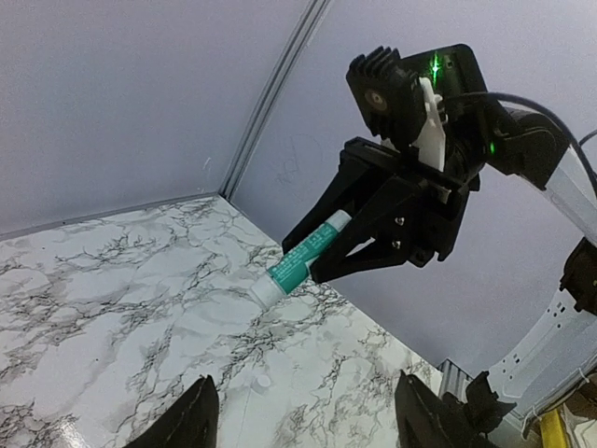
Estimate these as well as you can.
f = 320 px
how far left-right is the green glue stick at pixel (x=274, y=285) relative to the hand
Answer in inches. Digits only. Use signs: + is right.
-0.7
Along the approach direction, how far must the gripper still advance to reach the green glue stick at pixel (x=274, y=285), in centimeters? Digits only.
8.4
